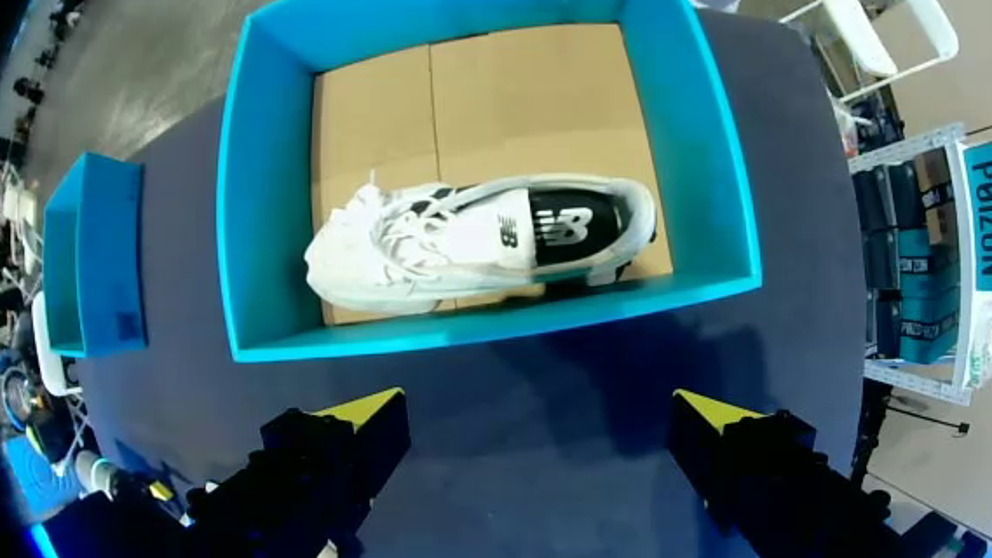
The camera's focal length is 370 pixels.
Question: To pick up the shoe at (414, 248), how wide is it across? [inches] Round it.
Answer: 3

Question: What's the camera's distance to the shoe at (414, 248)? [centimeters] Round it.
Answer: 25

